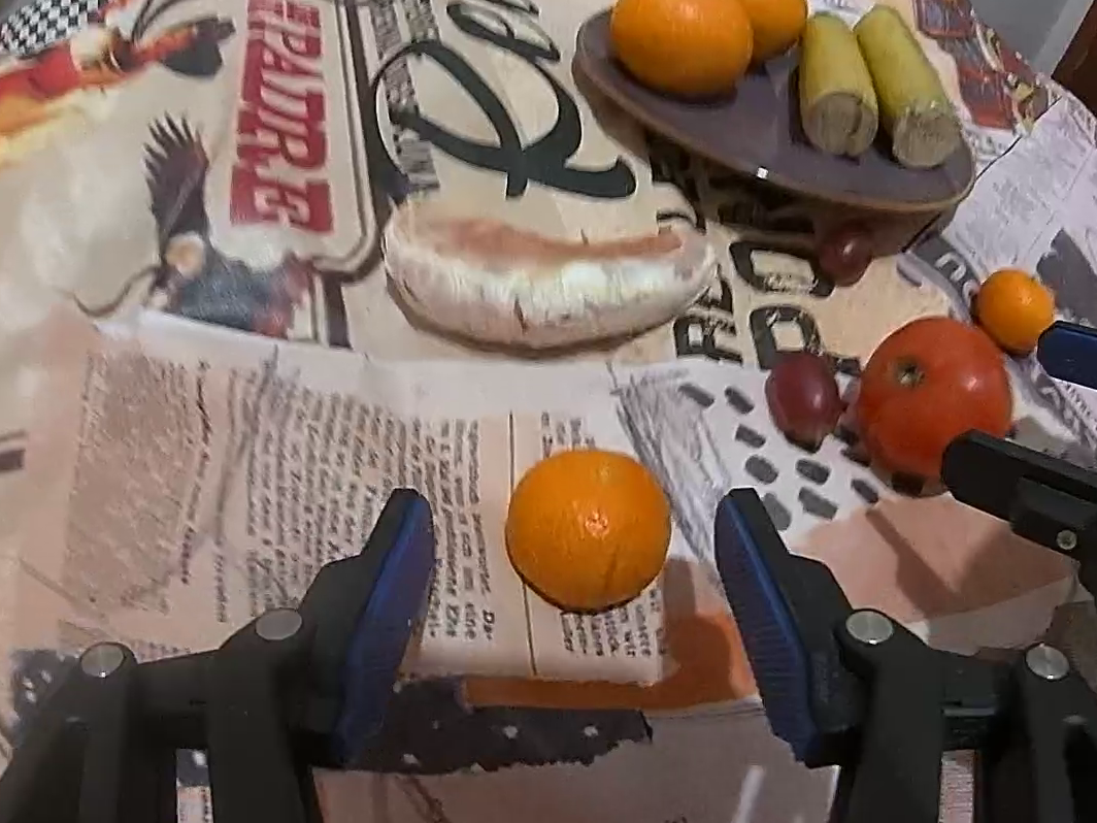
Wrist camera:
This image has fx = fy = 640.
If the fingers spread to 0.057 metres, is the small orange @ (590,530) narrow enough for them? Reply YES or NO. YES
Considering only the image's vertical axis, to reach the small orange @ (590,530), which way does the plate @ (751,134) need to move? Down
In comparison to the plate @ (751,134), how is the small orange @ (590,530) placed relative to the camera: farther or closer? Closer
